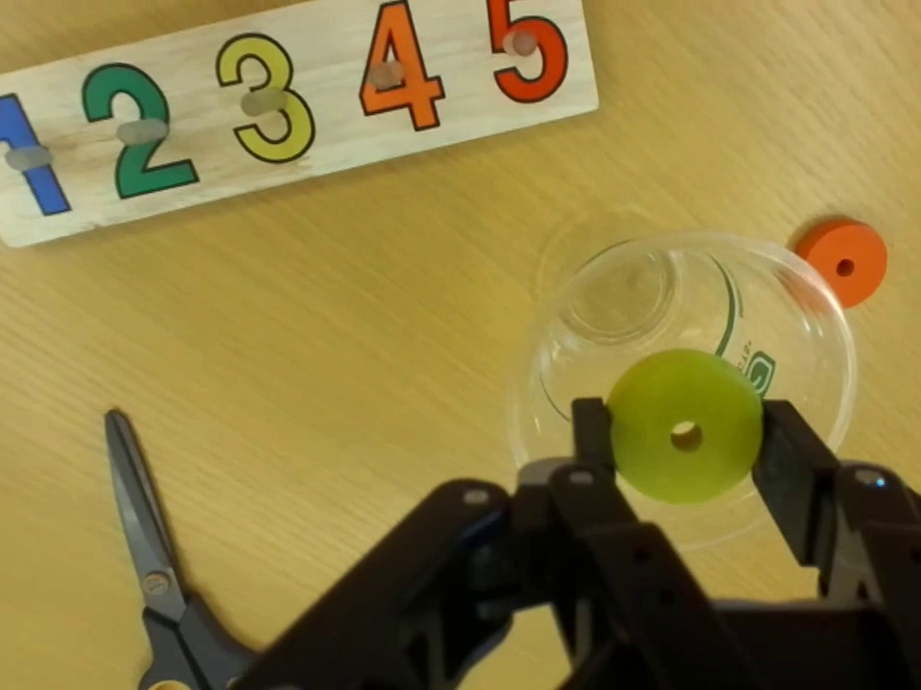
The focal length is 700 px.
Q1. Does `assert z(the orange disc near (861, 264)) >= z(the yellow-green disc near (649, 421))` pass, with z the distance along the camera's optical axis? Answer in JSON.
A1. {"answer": "yes"}

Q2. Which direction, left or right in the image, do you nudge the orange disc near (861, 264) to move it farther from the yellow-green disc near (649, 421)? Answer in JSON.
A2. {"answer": "right"}

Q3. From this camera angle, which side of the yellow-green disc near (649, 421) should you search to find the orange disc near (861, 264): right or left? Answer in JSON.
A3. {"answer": "right"}

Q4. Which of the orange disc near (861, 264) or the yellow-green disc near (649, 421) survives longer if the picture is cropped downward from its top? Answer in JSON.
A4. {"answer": "the yellow-green disc"}

